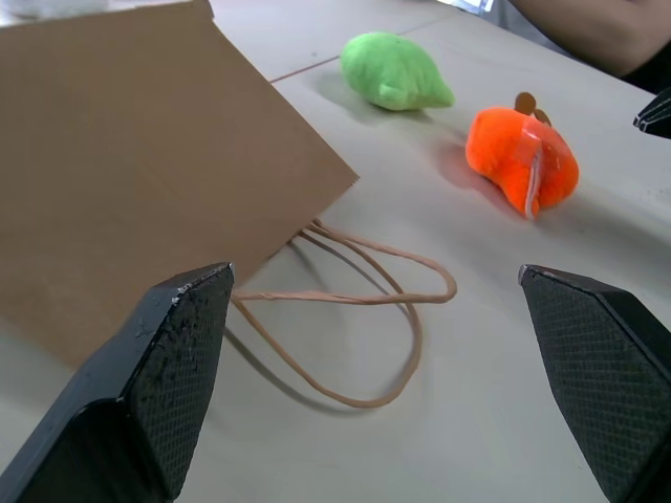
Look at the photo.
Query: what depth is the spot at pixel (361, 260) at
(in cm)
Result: The distance from the camera to the spot at pixel (361, 260) is 23.3 centimetres.
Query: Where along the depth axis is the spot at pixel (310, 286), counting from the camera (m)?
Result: The depth of the spot at pixel (310, 286) is 0.214 metres.
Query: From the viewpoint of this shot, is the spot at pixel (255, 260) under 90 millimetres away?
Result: no
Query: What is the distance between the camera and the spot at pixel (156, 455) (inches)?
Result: The range from the camera to the spot at pixel (156, 455) is 2.4 inches.
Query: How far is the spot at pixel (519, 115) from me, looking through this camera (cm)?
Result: The estimated depth of the spot at pixel (519, 115) from the camera is 30.3 centimetres.
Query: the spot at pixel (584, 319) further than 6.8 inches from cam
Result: no
